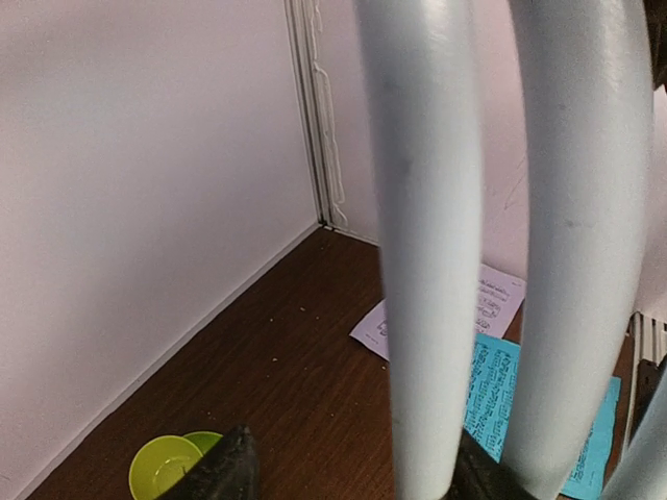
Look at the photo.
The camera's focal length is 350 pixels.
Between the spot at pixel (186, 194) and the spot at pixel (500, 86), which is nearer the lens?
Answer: spot at pixel (500, 86)
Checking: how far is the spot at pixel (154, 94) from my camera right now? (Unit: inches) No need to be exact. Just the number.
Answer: 17
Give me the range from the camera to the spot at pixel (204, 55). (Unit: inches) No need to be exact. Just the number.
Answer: 18
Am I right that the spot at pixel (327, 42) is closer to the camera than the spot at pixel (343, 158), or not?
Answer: Yes
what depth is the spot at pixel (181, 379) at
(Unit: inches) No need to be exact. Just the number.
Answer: 20
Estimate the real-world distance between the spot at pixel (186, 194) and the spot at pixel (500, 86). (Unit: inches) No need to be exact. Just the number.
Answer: 21
